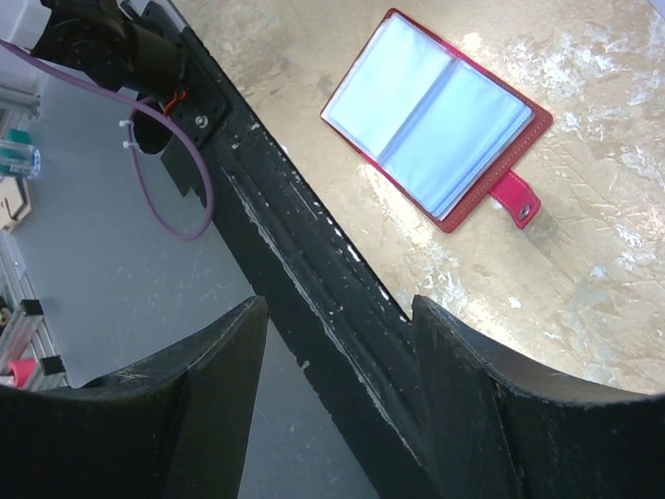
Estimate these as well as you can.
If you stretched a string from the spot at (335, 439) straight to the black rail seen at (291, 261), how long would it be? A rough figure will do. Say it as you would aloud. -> Sixteen centimetres.
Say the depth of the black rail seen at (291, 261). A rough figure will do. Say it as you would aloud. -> Thirty-eight centimetres.
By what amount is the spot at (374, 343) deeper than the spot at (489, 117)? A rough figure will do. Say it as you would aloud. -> Six centimetres.
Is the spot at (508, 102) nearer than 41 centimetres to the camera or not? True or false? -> True.
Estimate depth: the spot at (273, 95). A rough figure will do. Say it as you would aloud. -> Thirty-nine centimetres.
